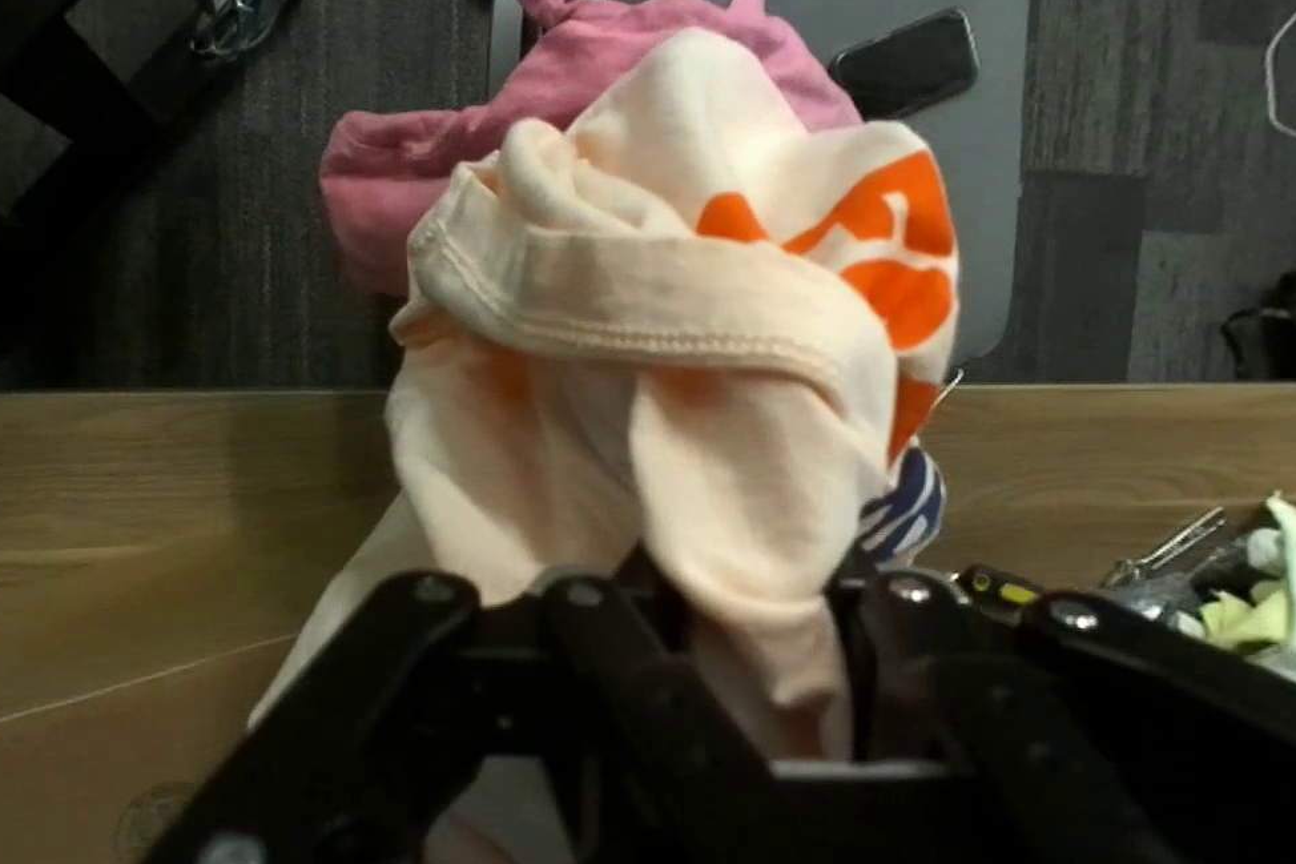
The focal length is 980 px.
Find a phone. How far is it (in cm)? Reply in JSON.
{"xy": [908, 68], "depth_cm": 94.9}
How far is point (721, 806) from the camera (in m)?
0.081
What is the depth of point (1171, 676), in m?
0.108
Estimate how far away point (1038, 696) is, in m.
0.098
